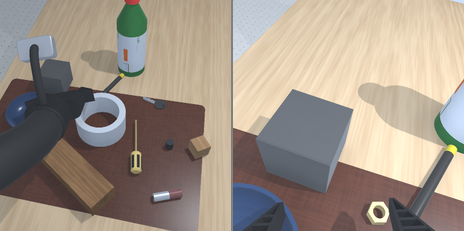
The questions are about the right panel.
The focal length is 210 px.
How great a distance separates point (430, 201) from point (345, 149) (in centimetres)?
9.3

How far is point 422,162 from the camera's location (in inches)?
8.69

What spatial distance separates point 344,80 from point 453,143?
151 mm

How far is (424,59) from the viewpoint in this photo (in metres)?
0.34

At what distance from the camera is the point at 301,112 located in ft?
0.55

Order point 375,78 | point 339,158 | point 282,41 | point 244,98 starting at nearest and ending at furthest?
point 339,158
point 244,98
point 375,78
point 282,41

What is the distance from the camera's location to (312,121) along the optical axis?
0.539 ft

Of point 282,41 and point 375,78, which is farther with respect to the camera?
point 282,41

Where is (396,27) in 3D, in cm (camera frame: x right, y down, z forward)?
(9.0, -16.5, 39.9)

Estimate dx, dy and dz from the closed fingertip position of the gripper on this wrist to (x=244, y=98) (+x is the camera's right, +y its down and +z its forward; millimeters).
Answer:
(-110, -82, 94)

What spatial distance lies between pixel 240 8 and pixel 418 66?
1.93 metres

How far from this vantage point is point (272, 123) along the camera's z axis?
157 mm

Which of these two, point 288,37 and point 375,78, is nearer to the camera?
point 375,78

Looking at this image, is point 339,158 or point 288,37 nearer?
point 339,158

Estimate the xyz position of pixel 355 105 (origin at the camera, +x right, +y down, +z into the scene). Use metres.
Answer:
(0.008, -0.012, 0.258)

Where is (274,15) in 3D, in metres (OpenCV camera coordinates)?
(-0.615, -0.836, 1.773)

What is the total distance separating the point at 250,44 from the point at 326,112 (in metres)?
1.55

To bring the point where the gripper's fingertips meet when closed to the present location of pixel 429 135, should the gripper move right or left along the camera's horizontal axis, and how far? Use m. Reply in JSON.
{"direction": "right", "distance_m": 0.102}

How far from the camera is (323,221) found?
172mm

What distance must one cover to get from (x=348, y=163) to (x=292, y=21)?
0.28m

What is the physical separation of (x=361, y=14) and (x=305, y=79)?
0.22m

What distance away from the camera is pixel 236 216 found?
0.16 metres

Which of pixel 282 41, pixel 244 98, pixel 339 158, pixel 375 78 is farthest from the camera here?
pixel 282 41

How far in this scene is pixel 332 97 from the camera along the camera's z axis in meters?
0.26

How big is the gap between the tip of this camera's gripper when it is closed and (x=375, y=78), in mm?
195

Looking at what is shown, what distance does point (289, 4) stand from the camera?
1.93 meters
